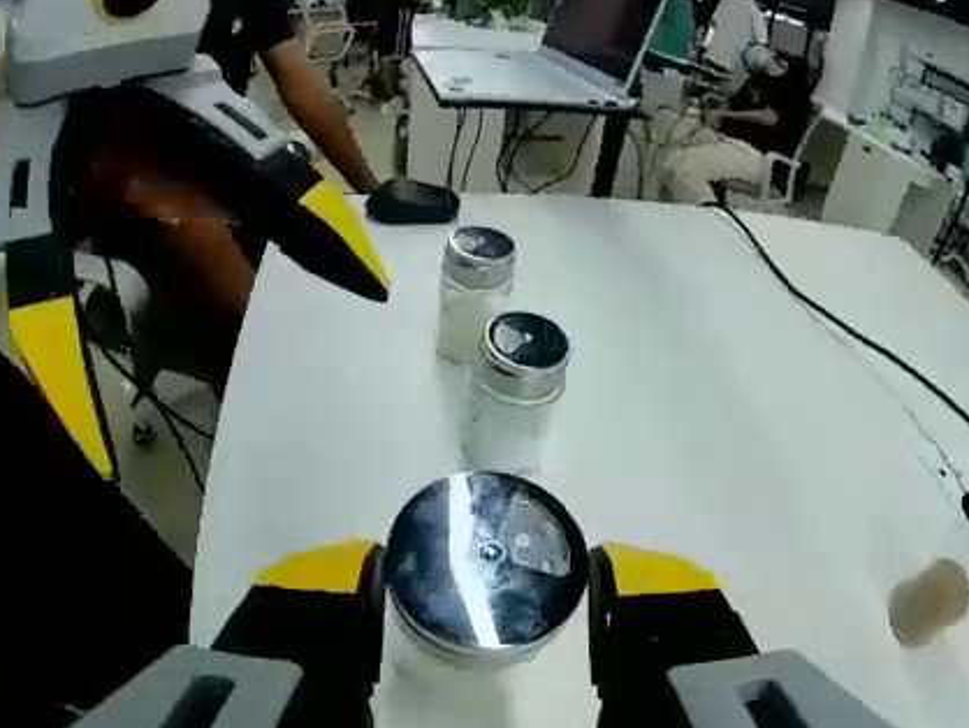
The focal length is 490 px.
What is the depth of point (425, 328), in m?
0.372
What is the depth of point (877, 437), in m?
0.324
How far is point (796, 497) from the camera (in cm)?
27.5
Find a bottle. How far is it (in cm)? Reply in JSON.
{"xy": [478, 260], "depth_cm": 29.2}
